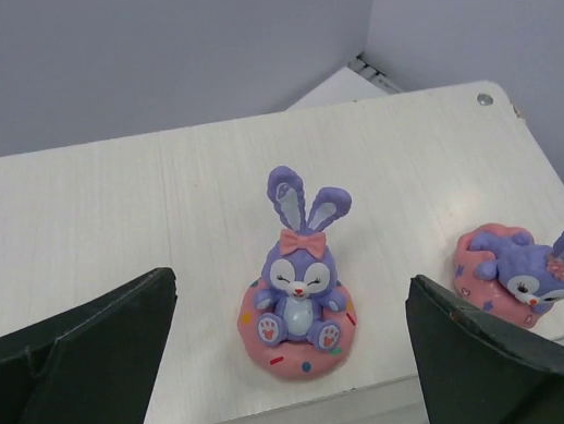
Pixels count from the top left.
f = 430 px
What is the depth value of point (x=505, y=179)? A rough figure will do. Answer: 11 inches.
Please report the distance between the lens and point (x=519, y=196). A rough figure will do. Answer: 11 inches.
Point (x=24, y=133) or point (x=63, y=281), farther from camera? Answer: Point (x=24, y=133).
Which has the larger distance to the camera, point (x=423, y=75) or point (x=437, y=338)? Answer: Point (x=423, y=75).
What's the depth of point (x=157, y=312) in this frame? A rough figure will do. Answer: 5 inches.
